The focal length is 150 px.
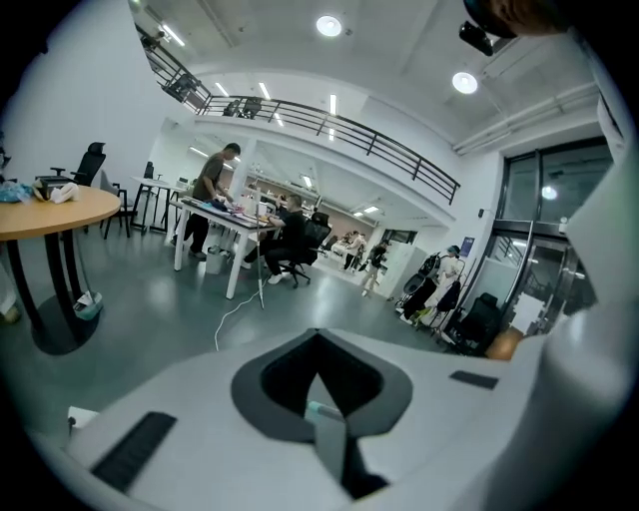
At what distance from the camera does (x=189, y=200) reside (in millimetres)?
1075

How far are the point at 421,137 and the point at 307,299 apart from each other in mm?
4609

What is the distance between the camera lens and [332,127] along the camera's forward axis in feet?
9.186

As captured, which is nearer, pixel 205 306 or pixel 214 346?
pixel 214 346

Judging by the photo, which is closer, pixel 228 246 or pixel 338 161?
pixel 228 246

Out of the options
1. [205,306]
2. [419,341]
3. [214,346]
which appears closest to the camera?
[214,346]

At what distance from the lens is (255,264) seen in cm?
223.5

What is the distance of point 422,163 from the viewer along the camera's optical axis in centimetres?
293.4

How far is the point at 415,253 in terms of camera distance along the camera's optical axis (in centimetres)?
348.7

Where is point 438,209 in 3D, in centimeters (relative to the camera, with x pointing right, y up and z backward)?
(299.2, 117.3, -311.0)

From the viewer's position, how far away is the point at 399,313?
279.8cm

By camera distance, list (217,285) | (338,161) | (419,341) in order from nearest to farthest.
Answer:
1. (217,285)
2. (419,341)
3. (338,161)

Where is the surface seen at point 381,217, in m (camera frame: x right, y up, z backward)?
(2.068, 1.283, -4.694)

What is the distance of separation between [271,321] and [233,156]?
190.0 centimetres

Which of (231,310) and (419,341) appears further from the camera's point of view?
(419,341)

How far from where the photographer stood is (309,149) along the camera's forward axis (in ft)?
9.503

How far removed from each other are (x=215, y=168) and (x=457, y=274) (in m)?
4.175

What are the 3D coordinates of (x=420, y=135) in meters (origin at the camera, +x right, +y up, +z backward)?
(2.570, 3.064, -2.773)

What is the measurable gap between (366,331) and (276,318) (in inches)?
44.91

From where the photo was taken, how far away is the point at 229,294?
1269 millimetres

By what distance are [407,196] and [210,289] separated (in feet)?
13.193

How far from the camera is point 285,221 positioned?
73.01 inches

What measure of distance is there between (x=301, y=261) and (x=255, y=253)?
2.169 ft
